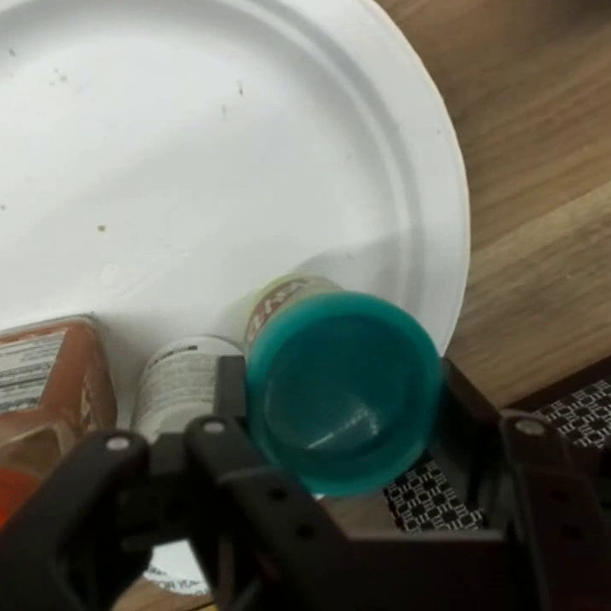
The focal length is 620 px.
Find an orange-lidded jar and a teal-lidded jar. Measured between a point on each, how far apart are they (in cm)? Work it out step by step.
Orange-lidded jar: pixel (28, 400), depth ≈ 16.7 cm
Teal-lidded jar: pixel (341, 353), depth ≈ 15.8 cm
Gap in the image plane ≈ 8.3 cm
Depth gap = 16.7 - 15.8 = 0.9 cm
Straight-line distance = √(gap in the image plane² + depth gap²) = √(8.3² + 0.9²) = 8.3 cm
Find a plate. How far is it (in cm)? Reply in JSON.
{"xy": [103, 158], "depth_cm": 20.7}
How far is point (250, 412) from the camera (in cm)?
15.0
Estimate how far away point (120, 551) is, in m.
0.115
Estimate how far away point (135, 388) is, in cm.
24.0
